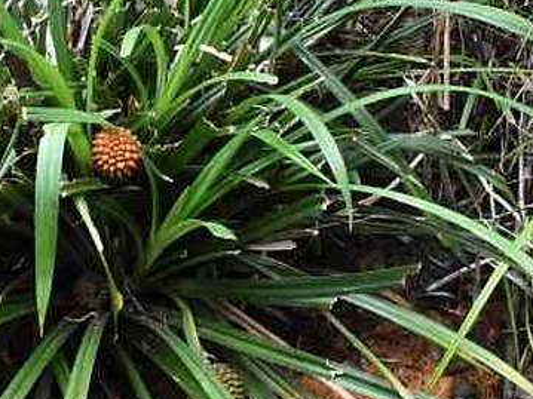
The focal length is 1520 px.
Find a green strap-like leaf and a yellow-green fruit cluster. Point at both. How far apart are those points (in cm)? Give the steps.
Green strap-like leaf: at (48, 211), depth ≈ 197.9 cm
Yellow-green fruit cluster: at (227, 386), depth ≈ 210.0 cm
Offset in the image plane ≈ 34.8 cm
Depth offset = 210.0 - 197.9 = 12.1 cm
Straight-line distance = √(offset in the image plane² + depth offset²) = √(34.8² + 12.1²) = 36.8 cm
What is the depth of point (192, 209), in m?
2.132
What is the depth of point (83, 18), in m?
2.433
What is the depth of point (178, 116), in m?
2.278
